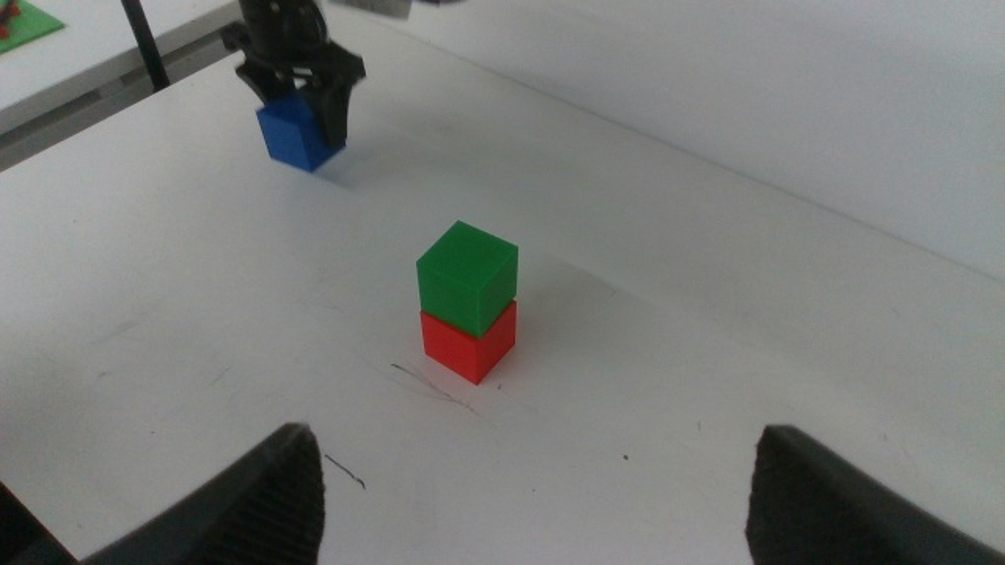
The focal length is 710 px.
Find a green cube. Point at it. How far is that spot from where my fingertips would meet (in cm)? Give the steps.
Where the fingertips would meet: pixel (535, 476), depth ≈ 11.9 cm
Green cube: pixel (465, 266), depth ≈ 46.6 cm
Ahead = object depth - fingertip depth = 46.6 - 11.9 = 34.7 cm
Right of the fingertips ≈ -2.5 cm
Down from the fingertips ≈ -4.5 cm
Distance = √(ahead² + right² + down²) = √(34.7² + (-2.5)² + (-4.5)²) = 35.1 cm
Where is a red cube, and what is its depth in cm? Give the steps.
Location: (465, 353)
Edge pixels: (426, 351), (513, 340)
Span in pixels = √((513 - 426)² + (351 - 340)²) = 88 px
True span ≈ 6.7 cm
Distance = focal length × true span / span in pixels = 710 × 6.7 / 88 = 54.1 cm
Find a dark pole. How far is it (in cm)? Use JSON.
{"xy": [134, 24], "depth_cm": 81.1}
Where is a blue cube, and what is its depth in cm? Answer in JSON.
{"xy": [288, 120], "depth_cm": 61.1}
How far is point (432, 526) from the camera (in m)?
0.452
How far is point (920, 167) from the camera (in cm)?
59.4
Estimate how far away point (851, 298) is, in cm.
59.1
